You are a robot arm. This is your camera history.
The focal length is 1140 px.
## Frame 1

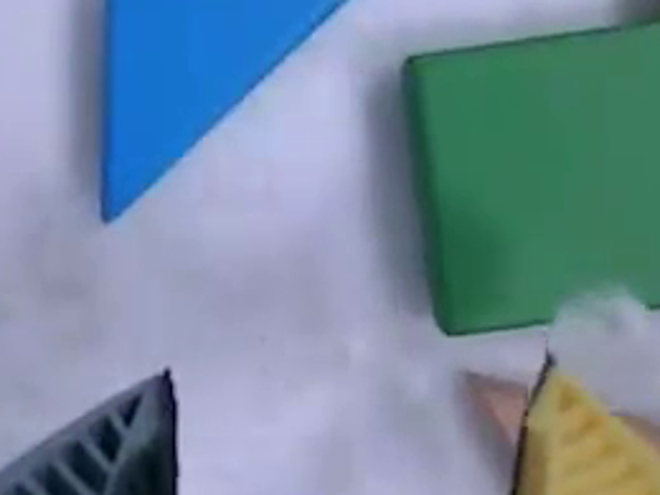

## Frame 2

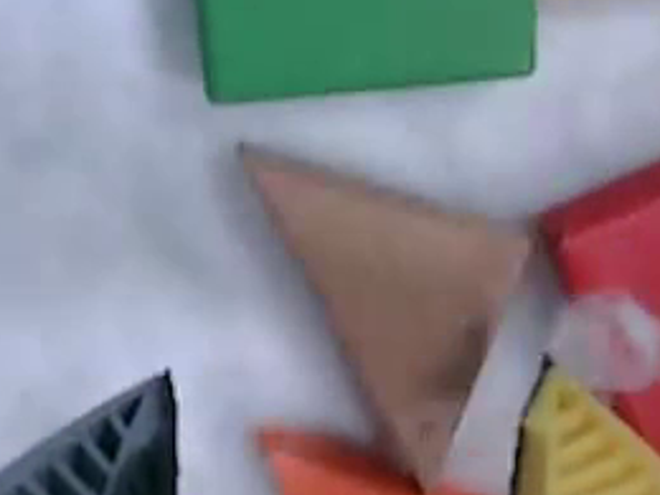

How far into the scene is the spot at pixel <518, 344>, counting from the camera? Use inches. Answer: 5.7 inches
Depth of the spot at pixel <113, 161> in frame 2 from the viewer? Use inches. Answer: 5.2 inches
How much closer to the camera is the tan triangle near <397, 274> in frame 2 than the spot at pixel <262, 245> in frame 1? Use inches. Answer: 0.8 inches
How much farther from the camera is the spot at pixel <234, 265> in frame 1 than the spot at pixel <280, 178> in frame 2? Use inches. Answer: 0.9 inches
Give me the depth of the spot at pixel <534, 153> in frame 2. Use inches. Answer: 5.4 inches
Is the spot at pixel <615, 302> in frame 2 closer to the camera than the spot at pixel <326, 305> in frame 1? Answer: yep
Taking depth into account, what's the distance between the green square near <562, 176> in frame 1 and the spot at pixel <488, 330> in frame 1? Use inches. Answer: 0.8 inches
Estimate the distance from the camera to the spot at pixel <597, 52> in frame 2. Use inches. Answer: 5.2 inches
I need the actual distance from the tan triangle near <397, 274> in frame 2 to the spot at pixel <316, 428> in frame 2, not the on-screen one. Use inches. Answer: 1.0 inches
